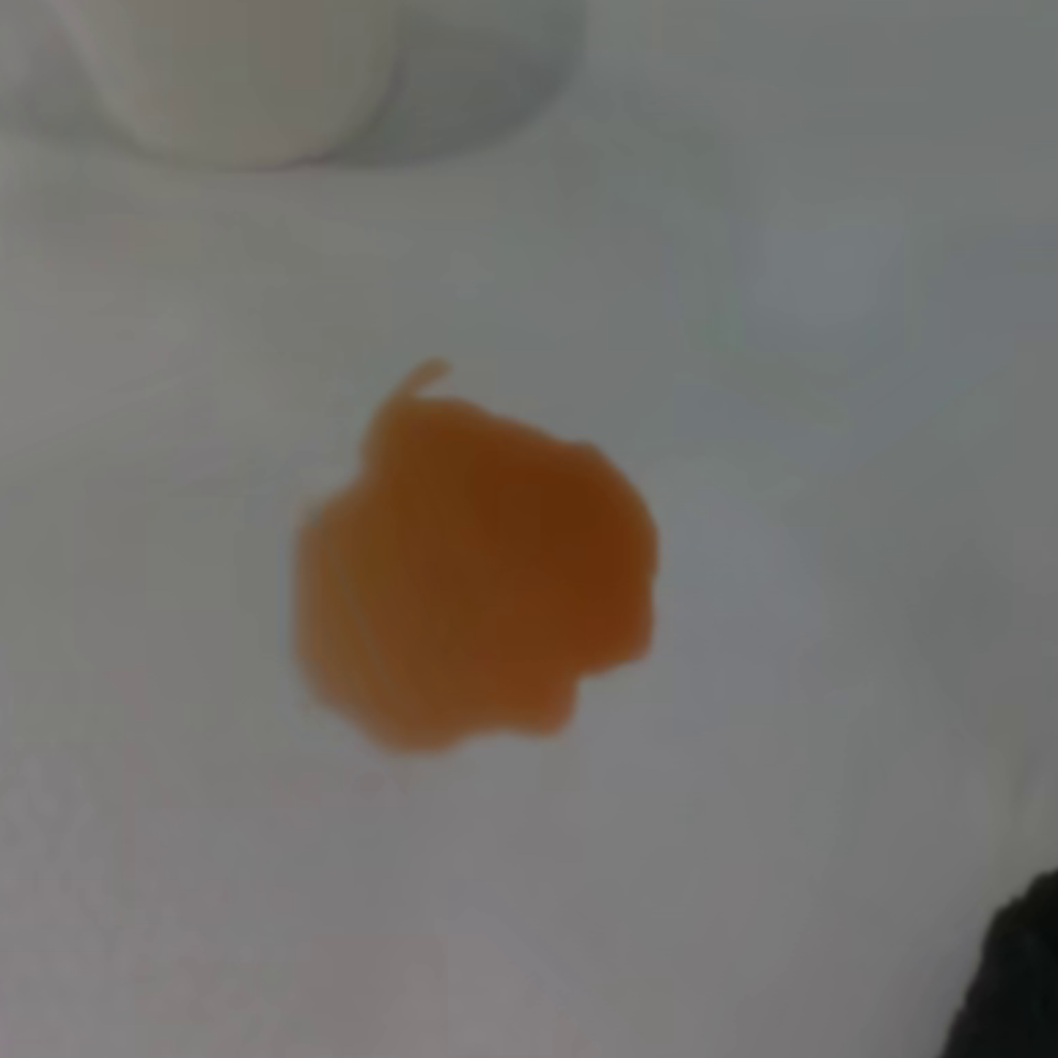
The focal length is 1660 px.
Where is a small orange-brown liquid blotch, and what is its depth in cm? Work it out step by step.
Location: (476, 578)
Endpoints: (379, 736), (569, 444)
Apparent size = √((569 − 379)² + (736 − 444)²) = 348 px
True size ≈ 5.5 cm
Distance from the camera = focal length × true size / apparent size = 1660 × 5.5 / 348 = 26.2 cm
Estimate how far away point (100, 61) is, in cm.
26.8
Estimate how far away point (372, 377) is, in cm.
27.1
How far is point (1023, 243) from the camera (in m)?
0.296
